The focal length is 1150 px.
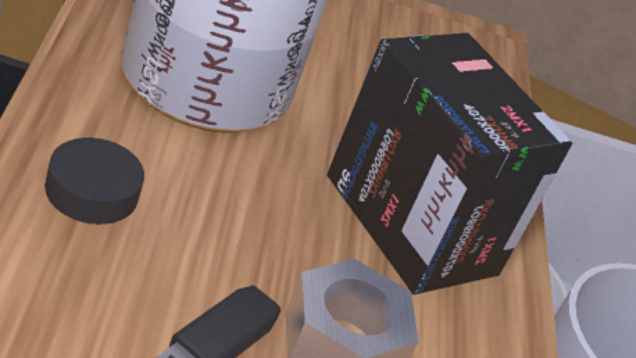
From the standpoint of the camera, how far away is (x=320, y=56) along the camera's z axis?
20.68 inches

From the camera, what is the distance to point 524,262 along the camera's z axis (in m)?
0.457

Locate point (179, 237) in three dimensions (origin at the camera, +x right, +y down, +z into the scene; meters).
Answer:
(-0.049, 0.021, 0.409)

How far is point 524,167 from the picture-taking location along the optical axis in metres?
0.399

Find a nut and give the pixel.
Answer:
(339, 347)

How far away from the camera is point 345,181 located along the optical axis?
44.9 cm

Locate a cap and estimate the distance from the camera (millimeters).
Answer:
(93, 181), 401 millimeters

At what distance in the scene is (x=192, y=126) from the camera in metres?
0.458

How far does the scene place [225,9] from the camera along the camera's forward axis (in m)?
0.419

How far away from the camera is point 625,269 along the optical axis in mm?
515

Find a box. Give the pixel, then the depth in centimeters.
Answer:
[445,160], 39.7 centimeters

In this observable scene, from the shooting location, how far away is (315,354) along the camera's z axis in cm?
37.3
